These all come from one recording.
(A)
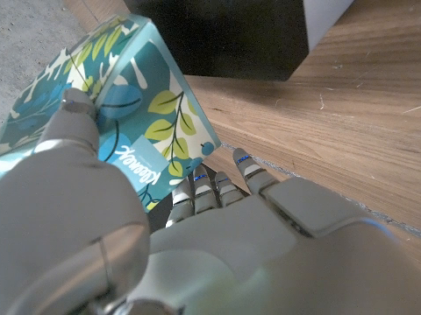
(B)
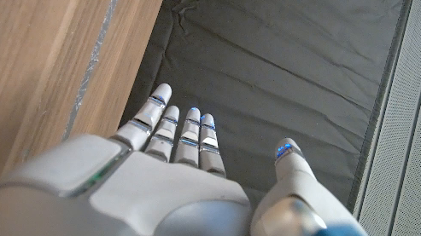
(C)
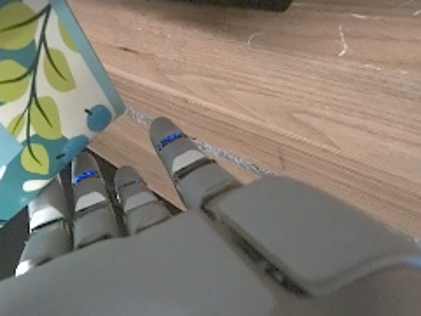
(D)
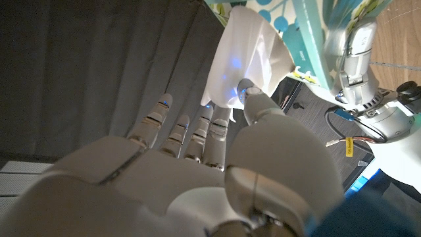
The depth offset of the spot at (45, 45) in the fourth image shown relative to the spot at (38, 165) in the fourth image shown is -12.5 cm.
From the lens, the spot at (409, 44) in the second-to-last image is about 21.9 cm away.
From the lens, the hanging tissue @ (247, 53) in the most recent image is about 11.5 cm away.
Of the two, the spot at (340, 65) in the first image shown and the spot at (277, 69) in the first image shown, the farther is the spot at (340, 65) in the first image shown.
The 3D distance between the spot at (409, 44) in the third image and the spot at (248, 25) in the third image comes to 8.5 cm.
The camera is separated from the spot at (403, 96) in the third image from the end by 129.1 cm.
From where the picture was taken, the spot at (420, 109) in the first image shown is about 16.1 cm away.
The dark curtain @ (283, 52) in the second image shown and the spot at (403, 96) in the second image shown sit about 129.8 cm from each other.
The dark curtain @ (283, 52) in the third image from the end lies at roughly 61.9 cm from the camera.
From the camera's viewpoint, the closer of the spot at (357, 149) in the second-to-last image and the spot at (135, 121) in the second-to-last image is the spot at (357, 149) in the second-to-last image.
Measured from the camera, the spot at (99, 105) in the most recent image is 57.2 cm away.
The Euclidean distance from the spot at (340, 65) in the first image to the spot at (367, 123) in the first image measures 6.2 cm.
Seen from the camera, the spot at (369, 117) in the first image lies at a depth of 19.3 cm.
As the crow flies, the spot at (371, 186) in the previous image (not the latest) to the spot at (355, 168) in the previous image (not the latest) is 1.7 cm.
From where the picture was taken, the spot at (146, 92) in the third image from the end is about 53.7 cm away.
